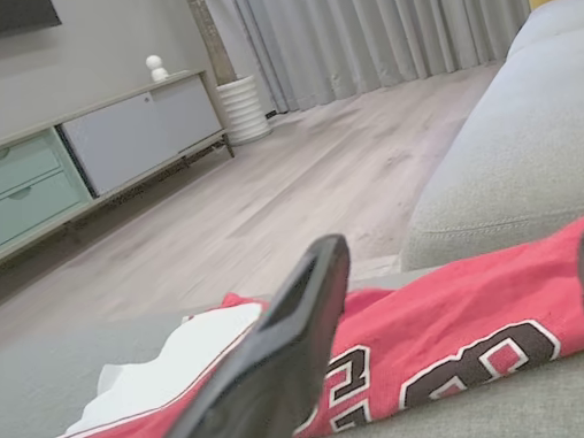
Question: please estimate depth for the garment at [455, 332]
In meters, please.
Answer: 0.30

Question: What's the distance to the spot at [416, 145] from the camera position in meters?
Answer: 2.22

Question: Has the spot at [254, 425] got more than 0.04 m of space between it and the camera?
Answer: yes

